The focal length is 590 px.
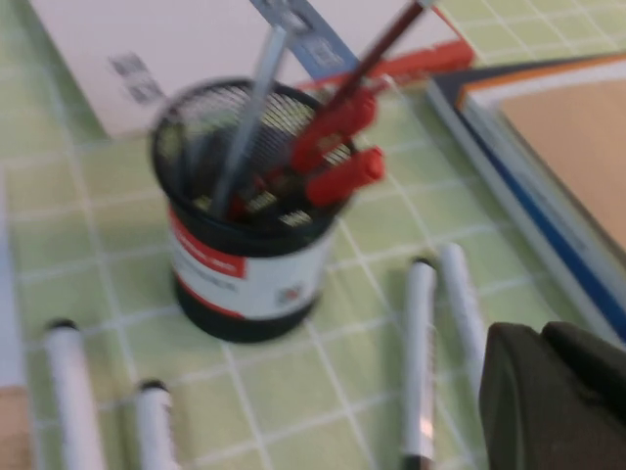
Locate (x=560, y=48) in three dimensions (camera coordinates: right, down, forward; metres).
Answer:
(0.223, -0.171, 0.526)

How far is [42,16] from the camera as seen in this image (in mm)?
420

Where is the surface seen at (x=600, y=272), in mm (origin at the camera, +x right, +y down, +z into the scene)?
(162, 16, 331)

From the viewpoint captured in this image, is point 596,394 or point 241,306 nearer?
point 596,394

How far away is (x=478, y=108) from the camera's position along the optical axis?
402mm

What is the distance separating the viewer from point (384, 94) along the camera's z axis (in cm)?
45.2

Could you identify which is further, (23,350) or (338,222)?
(338,222)

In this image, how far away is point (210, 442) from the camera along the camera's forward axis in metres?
0.280

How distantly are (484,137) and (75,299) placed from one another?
27.6 cm

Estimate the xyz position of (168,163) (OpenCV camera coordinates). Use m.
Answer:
(-0.060, -0.035, 0.258)

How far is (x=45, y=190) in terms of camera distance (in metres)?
0.352

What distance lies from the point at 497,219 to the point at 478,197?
0.021 metres

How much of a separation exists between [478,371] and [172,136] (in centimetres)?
19.3

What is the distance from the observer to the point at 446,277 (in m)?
0.348

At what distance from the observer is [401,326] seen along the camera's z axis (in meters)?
0.331

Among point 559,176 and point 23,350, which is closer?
point 23,350

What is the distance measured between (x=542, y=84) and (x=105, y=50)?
0.996 ft

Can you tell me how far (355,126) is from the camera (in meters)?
0.253

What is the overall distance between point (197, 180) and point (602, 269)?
0.224 m

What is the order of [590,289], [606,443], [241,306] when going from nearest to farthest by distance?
[606,443] < [241,306] < [590,289]

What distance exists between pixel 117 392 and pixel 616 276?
0.266m

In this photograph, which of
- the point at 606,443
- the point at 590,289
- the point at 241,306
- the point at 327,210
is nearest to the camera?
the point at 606,443

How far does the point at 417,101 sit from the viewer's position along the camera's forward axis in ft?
1.485
